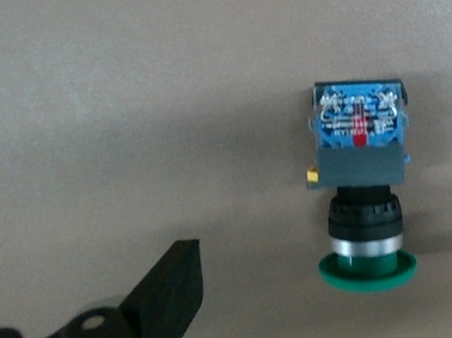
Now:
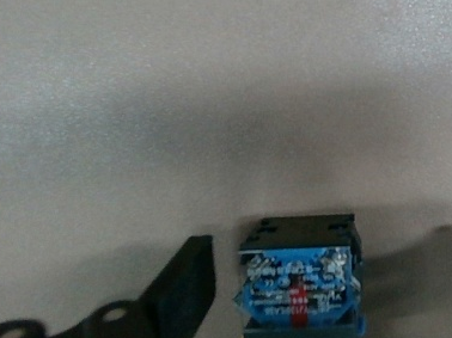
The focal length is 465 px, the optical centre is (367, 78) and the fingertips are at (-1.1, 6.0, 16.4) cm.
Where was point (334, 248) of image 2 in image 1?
[388, 86]
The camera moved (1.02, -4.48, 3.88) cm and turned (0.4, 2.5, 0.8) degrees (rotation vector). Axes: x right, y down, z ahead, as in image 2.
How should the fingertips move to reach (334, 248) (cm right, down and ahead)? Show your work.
Same point in image 1: (388, 86)
Lens distortion: small
Without the rotation = (388, 86) rotated by (-0.4, -2.5, -0.8) degrees = (368, 89)
Parallax in y = 89 - 248 = -159 px
Pixels from centre = 89 - 78 = 11 px
Depth = (focal length × move down - pixels from centre × move ahead) / parallax = (465 × (-4.48) - 11 × 3.88) / (-159) = (-2083.2 - 42.68) / (-159) = -2125.88 / (-159) = 13.4 cm
Right of the camera = (x - centre x) × depth / focal length = (334 - 367) × 13.4 / 465 = -1.0 cm
Down from the camera = (y - centre y) × depth / focal length = (248 - 78) × 13.4 / 465 = 4.9 cm
Offset = (right, down, depth) - fingertips = (-1.0, 4.9, 13.4) - (-1.1, 6.0, 16.4) = (0.1, -1.1, -3.0) cm
Is that point where the fingertips would close? maybe
